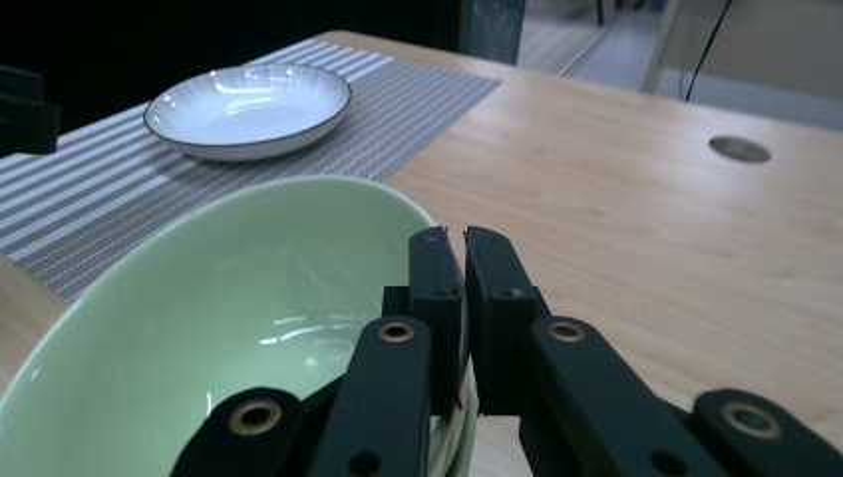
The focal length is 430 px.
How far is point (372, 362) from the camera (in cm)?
6.3
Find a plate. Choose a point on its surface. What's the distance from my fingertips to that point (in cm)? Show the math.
Where the fingertips would meet: pixel (454, 263), depth ≈ 11.2 cm
Plate: pixel (243, 114), depth ≈ 42.9 cm
Ahead = object depth - fingertip depth = 42.9 - 11.2 = 31.7 cm
Right of the fingertips ≈ -18.5 cm
Down from the fingertips ≈ -13.0 cm
Total distance = sqrt(ahead^2 + right^2 + down^2) = sqrt(31.7^2 + (-18.5)^2 + (-13.0)^2) = 38.9 cm
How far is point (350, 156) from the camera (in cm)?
37.8
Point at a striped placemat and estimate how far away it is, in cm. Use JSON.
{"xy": [92, 195], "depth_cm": 33.4}
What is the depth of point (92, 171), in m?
0.36
